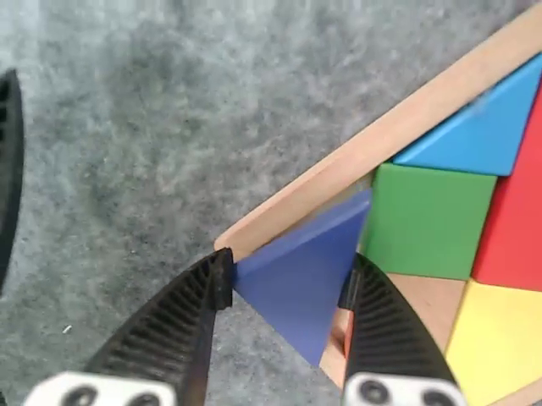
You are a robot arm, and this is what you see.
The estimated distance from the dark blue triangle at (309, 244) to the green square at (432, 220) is 4 centimeters.
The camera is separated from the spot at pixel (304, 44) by 12 centimeters.
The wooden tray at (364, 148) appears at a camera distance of 12 centimeters.
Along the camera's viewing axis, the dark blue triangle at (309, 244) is 11 centimeters out.
